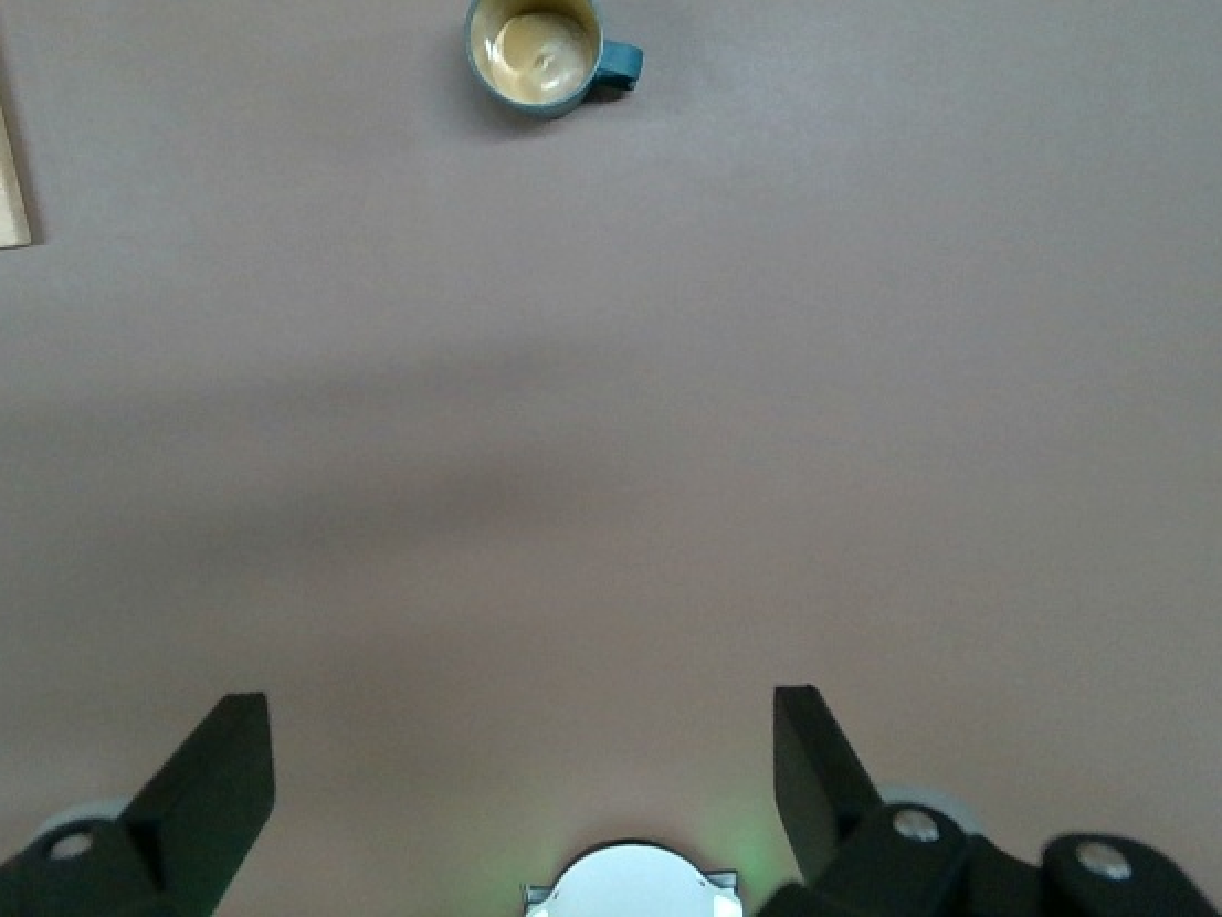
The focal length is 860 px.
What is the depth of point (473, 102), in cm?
60.6
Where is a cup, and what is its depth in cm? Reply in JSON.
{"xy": [540, 49], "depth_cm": 59.3}
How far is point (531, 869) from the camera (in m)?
0.740
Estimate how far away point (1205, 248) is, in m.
0.618
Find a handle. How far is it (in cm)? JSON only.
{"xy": [617, 67], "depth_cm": 55.4}
